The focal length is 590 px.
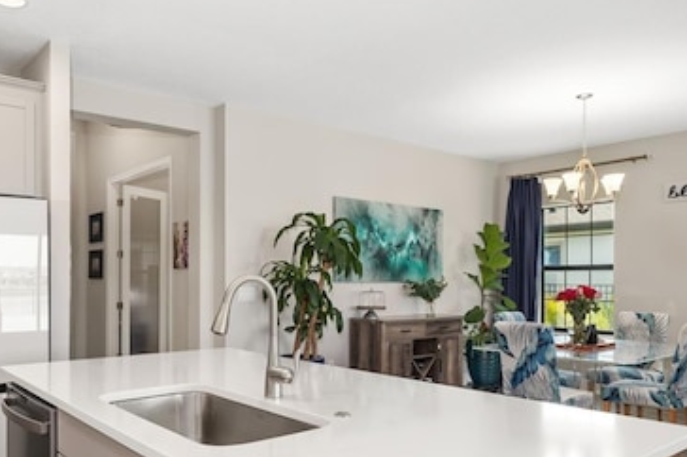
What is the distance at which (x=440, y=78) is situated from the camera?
438cm

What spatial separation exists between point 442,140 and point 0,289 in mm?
4539

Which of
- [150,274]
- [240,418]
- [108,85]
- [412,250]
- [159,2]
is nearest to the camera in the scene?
[240,418]

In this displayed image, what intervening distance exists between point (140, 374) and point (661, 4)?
10.2ft

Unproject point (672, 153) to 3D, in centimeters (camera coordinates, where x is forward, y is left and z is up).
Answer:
(620, -306, 67)

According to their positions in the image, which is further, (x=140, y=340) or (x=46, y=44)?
(x=140, y=340)

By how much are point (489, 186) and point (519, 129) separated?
165 cm

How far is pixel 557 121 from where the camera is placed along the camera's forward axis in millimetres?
5650

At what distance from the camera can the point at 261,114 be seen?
5.01m

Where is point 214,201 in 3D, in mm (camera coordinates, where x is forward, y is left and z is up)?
(4720, 1050, 217)

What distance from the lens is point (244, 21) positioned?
327 centimetres

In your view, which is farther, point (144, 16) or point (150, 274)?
point (150, 274)

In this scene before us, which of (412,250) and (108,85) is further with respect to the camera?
(412,250)

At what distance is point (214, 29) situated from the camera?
3.34 meters

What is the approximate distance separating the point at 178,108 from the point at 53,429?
10.6ft

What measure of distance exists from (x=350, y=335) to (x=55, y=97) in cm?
337

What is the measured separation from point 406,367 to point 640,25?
3249 mm

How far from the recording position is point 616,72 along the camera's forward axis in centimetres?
437

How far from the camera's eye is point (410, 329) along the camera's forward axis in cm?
559

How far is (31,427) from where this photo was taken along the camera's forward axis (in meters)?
1.77

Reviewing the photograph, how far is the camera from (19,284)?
3.02m

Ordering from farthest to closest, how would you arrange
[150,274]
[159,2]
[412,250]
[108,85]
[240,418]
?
[412,250]
[150,274]
[108,85]
[159,2]
[240,418]

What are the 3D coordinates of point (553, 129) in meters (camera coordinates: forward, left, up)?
(5.93, -1.90, 0.89)
